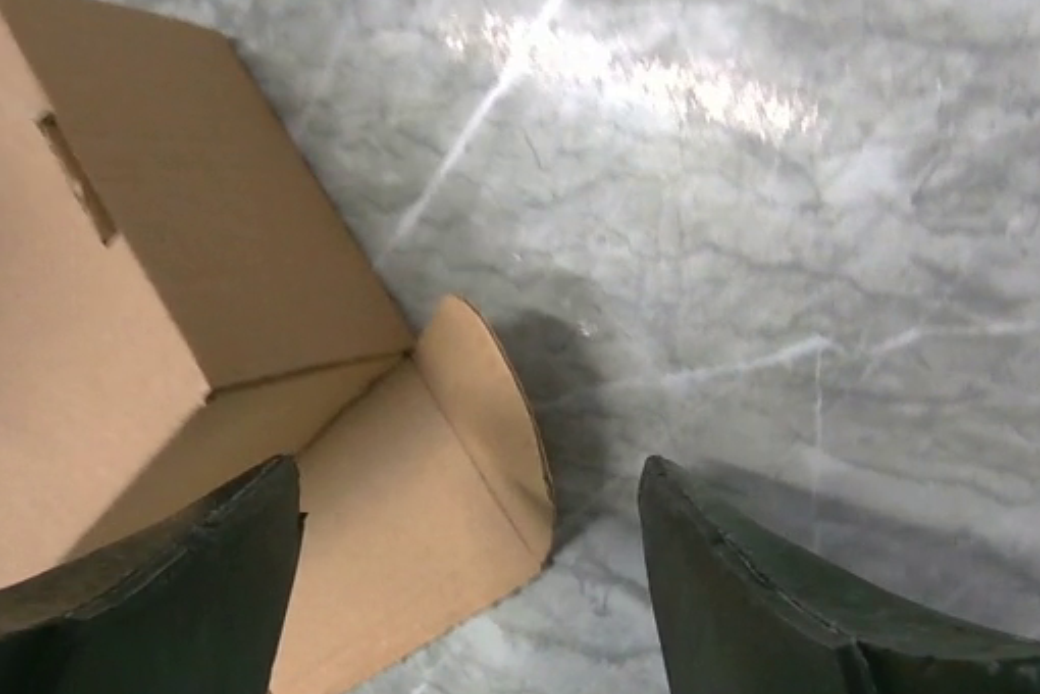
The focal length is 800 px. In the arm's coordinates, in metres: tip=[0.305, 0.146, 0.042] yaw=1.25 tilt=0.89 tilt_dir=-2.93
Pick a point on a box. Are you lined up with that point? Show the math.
Box: pixel (111, 301)
Where the gripper would land if lowered straight down: (515, 458)
Error right in the image ≈ -0.057 m
Error up in the image ≈ 0.033 m
Image right, in the arm's axes = (cos(yaw), sin(yaw)) = (cos(1.25), sin(1.25)) = (0.315, 0.949)
Image up, in the arm's axes = (-sin(yaw), cos(yaw)) = (-0.949, 0.315)
Move = error right · image right + error up · image up = -0.057 · (0.315, 0.949) + 0.033 · (-0.949, 0.315) = (-0.049, -0.044) m
Target = tip + move = (0.305, 0.146) + (-0.049, -0.044) = (0.256, 0.102) m
Length of the move = √((-0.049)² + (-0.044)²) = 0.066 m
Lined up (within 0.02 m)? 0.066 ≥ 0.02, so no
